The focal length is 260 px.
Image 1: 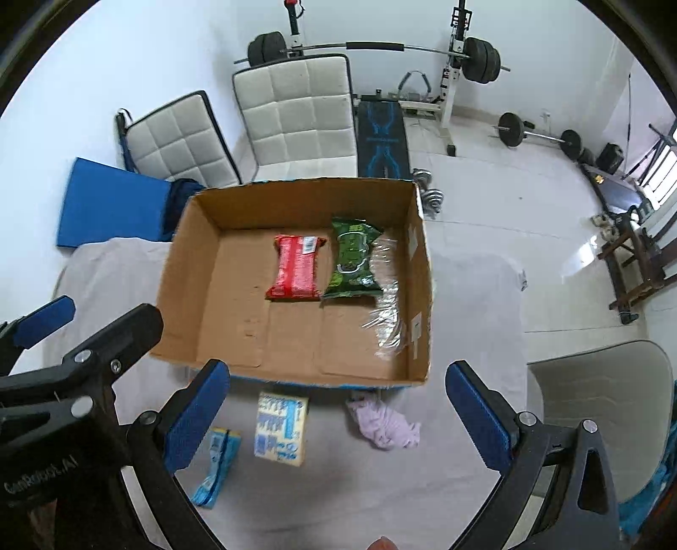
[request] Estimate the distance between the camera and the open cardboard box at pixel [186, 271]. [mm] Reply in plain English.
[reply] The depth is 343 mm.
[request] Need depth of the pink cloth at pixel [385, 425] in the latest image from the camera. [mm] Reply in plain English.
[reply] It's about 275 mm away.
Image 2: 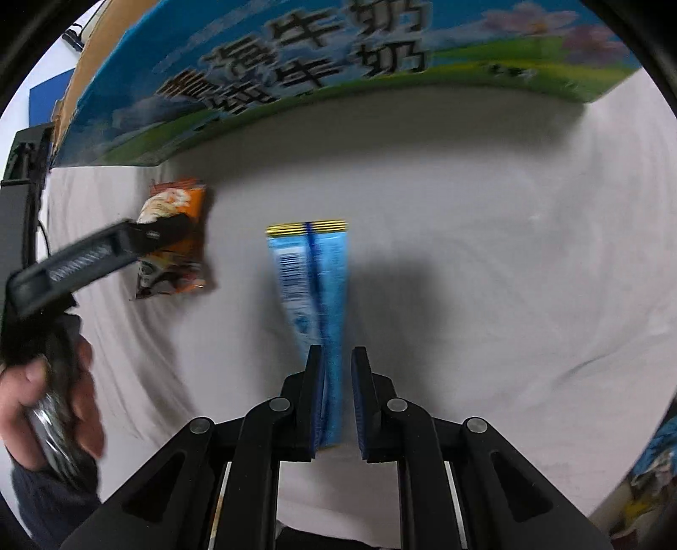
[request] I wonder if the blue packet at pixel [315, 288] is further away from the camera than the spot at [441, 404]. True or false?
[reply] false
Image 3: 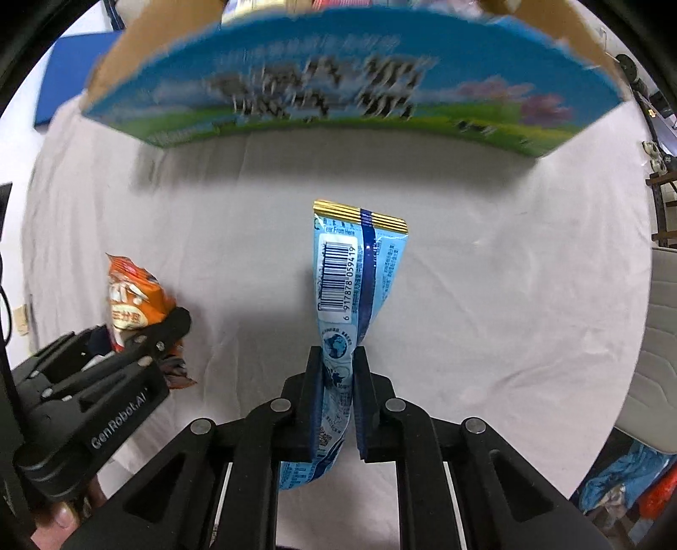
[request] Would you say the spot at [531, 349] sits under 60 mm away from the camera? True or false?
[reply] false
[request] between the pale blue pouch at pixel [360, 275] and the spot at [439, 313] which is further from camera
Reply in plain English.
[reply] The more distant is the spot at [439, 313].
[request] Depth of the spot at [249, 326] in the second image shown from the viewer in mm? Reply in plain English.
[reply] Maybe 192 mm.
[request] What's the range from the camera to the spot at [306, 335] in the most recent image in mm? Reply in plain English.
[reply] 175 mm from the camera.
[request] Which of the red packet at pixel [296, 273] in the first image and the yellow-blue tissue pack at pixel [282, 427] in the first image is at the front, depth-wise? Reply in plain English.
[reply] The nearer one is the yellow-blue tissue pack.
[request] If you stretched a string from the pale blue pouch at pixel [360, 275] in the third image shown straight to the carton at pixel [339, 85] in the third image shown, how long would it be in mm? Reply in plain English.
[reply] Close to 109 mm.
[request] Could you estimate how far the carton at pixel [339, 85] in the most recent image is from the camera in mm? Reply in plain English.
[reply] 112 mm.
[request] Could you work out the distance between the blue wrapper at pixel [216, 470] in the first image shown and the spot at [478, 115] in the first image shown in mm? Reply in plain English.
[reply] I'd say 2494 mm.
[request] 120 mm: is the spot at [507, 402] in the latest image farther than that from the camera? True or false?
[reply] true
